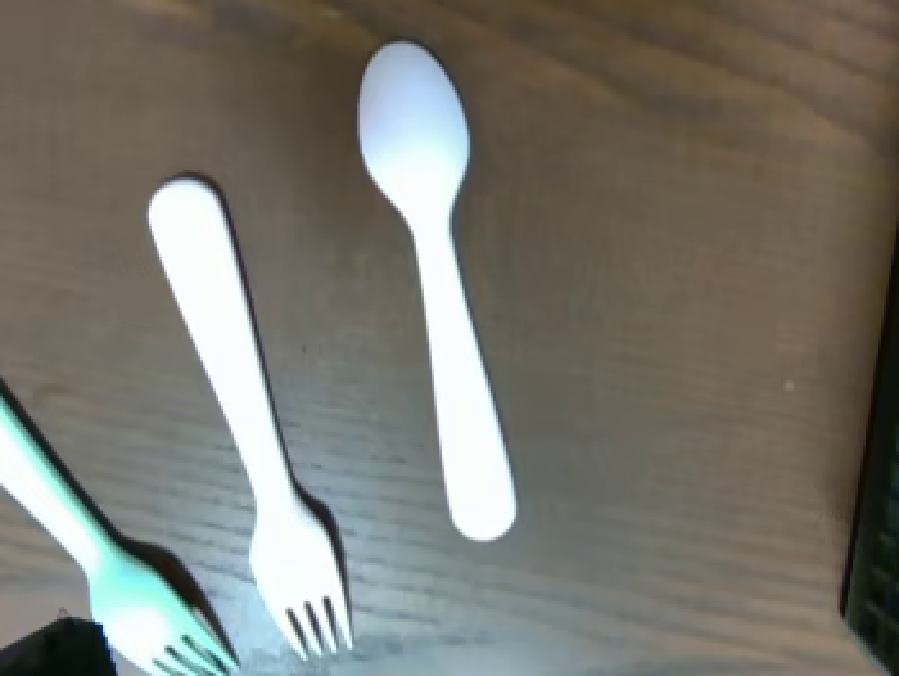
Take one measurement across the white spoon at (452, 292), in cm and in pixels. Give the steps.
True size ≈ 16.0 cm
Opposite edges: (391, 43), (509, 525)
Size in pixels = √((509 - 391)² + (525 - 43)²) = 496 px
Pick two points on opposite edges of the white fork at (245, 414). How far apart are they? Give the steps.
True size ≈ 16.0 cm
Opposite edges: (170, 181), (323, 653)
Size in pixels = √((323 - 170)² + (653 - 181)²) = 496 px
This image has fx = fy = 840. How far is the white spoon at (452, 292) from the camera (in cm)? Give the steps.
Distance = focal length · true size / size in pixels = 840 · 16.0 / 496 = 27.1 cm
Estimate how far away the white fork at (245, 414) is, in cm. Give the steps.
Distance = focal length · true size / size in pixels = 840 · 16.0 / 496 = 27.1 cm
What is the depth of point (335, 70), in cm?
26.0
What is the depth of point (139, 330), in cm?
26.2
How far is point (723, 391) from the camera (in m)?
0.287
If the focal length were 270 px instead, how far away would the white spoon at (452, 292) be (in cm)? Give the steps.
Distance = focal length · true size / size in pixels = 270 · 16.0 / 496 = 8.7 cm
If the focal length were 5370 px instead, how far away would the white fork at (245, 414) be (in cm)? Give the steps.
Distance = focal length · true size / size in pixels = 5370 · 16.0 / 496 = 173.2 cm
